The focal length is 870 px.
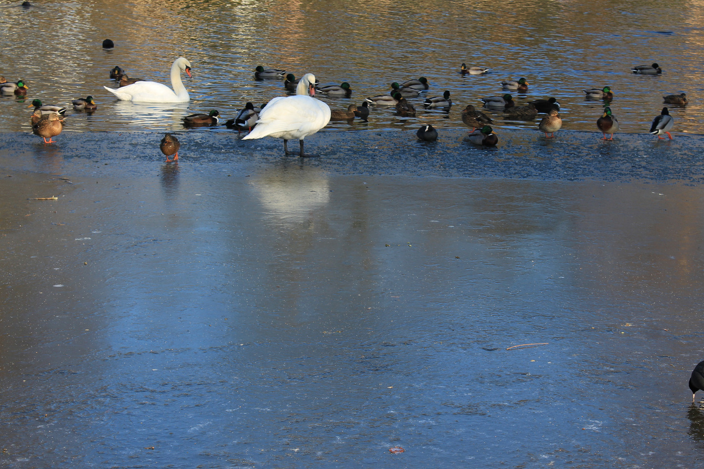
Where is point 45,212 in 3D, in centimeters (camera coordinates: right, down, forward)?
(-304, -21, 865)

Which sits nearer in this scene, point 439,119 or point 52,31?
point 439,119

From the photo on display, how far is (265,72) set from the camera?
1900 cm

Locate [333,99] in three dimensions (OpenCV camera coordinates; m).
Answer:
(-0.36, -2.62, 16.85)

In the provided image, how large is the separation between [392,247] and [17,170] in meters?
5.11

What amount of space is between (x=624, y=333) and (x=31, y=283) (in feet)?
14.8

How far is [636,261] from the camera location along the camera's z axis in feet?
24.3

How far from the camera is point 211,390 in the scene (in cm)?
526

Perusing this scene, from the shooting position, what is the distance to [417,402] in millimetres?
5111

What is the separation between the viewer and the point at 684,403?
513 centimetres

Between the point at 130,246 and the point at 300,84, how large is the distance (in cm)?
577

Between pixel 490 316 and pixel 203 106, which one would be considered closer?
pixel 490 316

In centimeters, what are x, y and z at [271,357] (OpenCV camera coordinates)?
(-53, 80, 570)

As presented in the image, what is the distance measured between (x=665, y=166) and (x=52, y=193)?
730cm

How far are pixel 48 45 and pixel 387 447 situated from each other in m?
21.9

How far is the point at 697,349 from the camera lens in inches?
227

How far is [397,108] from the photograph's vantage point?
15.4 meters

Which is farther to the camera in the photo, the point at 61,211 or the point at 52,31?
the point at 52,31

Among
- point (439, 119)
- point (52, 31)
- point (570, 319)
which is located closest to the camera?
point (570, 319)

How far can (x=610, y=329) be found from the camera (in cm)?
609

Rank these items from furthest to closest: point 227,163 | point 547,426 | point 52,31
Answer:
1. point 52,31
2. point 227,163
3. point 547,426

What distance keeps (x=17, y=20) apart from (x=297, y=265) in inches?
955

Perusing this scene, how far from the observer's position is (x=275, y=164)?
1093 cm
